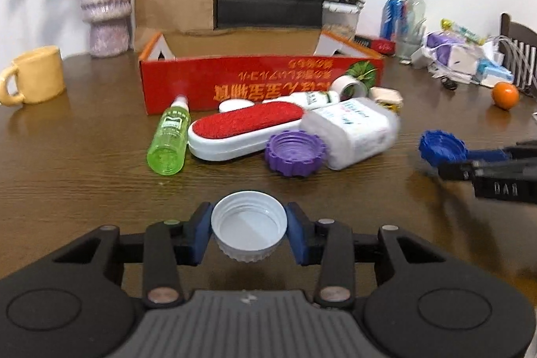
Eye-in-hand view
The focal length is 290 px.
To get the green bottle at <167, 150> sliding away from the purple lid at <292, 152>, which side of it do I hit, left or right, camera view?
right
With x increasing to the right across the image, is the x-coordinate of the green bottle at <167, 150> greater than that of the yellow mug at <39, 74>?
yes
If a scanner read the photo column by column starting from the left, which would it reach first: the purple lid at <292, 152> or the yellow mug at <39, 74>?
the yellow mug
